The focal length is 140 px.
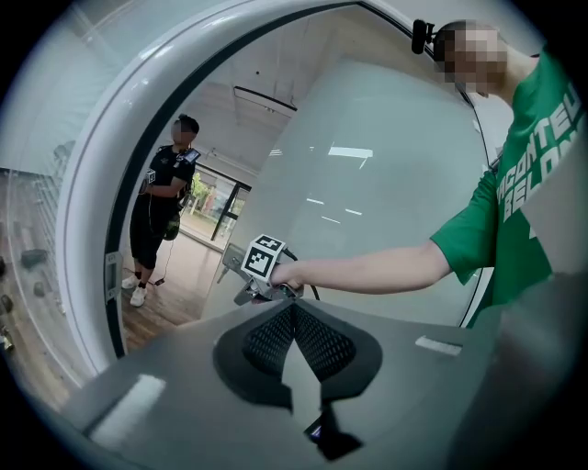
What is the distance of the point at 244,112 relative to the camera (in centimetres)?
257.0

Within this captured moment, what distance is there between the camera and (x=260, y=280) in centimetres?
29.2

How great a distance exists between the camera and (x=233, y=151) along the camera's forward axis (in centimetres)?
299.5

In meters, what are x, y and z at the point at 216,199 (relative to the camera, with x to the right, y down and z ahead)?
(-1.992, -0.845, 3.220)

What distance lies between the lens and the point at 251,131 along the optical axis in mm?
2899

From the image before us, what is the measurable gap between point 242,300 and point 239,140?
12.462ft

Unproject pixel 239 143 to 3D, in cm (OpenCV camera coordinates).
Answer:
(-136.3, -221.4, 295.8)

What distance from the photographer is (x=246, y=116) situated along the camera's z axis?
2.626 meters

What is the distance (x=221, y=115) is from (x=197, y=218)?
8.971 feet

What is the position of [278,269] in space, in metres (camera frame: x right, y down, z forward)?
(-0.035, 0.085, 0.309)

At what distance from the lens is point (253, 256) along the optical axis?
0.949 feet

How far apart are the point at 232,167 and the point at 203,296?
3.006 meters

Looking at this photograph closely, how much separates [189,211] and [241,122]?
2.637m

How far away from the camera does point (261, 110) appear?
8.467 ft

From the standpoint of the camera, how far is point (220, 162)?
304.3 cm

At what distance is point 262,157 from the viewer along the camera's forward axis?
3.137m
